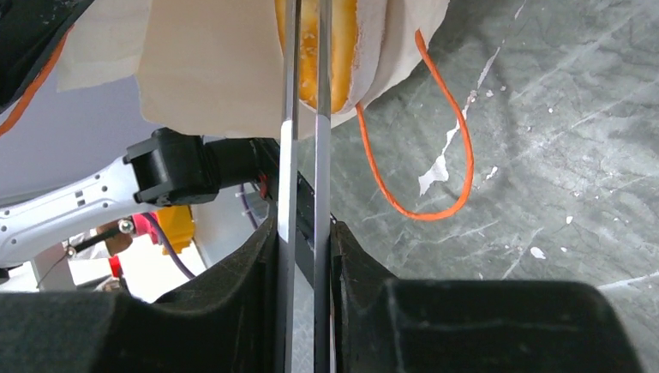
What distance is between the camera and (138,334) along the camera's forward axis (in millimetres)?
38

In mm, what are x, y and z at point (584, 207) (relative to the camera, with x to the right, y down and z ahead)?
(130, 10, 191)

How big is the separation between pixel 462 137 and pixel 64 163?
0.705 m

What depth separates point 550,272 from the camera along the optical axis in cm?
21.3

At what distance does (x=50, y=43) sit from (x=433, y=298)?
218mm

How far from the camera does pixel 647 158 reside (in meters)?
0.165

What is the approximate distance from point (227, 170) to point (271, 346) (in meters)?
0.371

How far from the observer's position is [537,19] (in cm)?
18.7

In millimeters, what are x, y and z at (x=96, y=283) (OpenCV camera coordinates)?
(-1911, 793, 2997)

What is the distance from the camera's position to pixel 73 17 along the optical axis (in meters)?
0.173

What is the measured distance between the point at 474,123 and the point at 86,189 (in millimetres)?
402

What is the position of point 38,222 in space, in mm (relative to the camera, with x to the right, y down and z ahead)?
(-324, 40, 403)

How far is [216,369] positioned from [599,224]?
0.200 meters

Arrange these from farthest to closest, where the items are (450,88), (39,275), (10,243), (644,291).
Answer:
(39,275) > (10,243) > (450,88) > (644,291)

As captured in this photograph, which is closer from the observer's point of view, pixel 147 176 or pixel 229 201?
pixel 147 176

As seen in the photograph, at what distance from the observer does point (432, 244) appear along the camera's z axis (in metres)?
0.284

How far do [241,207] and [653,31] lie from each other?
0.552 meters

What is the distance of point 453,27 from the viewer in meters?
0.226

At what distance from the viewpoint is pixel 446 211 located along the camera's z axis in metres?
0.262

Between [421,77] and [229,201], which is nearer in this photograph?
[421,77]

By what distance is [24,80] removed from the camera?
0.180 meters

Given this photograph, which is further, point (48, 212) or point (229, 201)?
point (229, 201)

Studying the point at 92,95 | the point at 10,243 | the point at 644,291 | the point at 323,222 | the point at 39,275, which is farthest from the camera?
the point at 39,275
